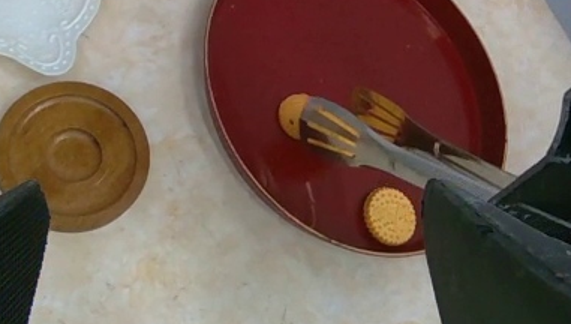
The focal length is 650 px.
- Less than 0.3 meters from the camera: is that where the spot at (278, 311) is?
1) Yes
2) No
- 2
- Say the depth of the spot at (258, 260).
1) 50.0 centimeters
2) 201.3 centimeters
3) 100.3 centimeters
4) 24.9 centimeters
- 1
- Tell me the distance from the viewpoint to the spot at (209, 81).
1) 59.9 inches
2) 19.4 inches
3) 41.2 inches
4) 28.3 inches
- 2
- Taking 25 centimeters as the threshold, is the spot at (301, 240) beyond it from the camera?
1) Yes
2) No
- 1
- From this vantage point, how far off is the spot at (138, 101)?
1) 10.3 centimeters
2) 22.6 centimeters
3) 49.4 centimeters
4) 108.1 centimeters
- 3
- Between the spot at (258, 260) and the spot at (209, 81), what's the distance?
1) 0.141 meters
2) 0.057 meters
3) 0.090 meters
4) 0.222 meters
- 1
